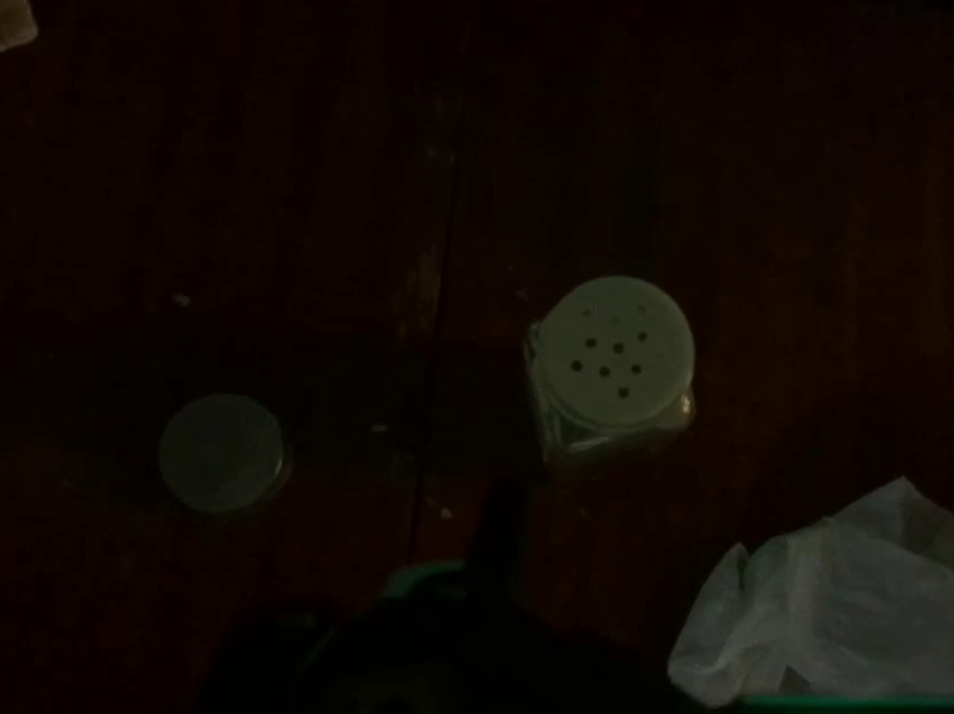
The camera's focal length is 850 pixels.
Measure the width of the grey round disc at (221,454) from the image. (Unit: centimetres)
Roughly 4.4 cm
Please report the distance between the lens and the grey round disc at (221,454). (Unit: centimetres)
Roughly 30.2 cm
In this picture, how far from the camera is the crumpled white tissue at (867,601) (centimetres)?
Roughly 31.2 cm
